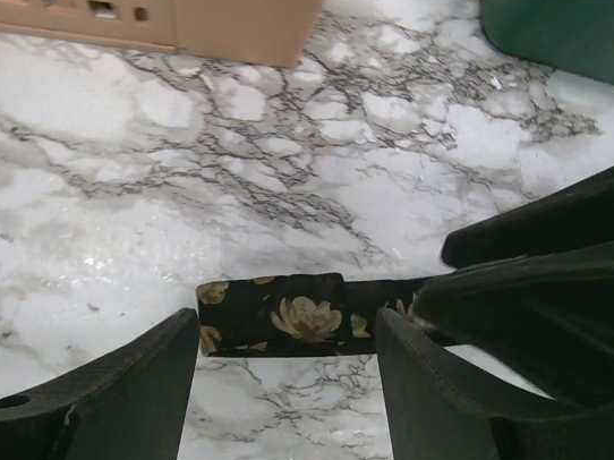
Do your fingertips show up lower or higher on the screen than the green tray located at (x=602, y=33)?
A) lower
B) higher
A)
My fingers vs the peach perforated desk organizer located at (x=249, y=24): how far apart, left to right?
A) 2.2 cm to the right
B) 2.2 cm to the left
B)
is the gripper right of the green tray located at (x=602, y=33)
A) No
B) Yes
A)
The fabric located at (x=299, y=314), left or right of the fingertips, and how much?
0.3 cm to the right
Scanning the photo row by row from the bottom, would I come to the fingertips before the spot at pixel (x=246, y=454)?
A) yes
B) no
B)
